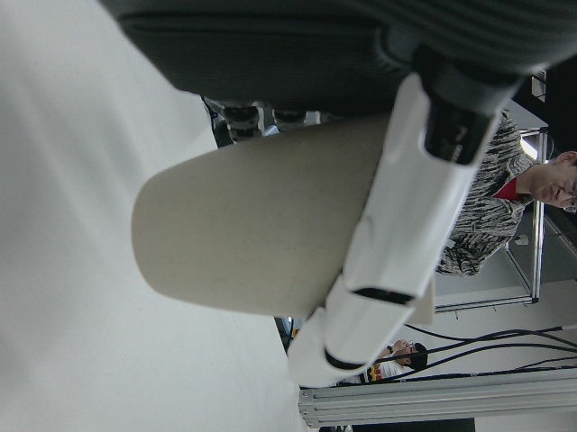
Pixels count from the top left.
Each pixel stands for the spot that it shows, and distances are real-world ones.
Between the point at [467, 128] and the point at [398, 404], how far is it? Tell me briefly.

It's about 689 mm.

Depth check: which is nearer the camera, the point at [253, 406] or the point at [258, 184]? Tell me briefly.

The point at [258, 184] is nearer.

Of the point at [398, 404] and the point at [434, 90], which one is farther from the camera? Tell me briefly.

The point at [398, 404] is more distant.

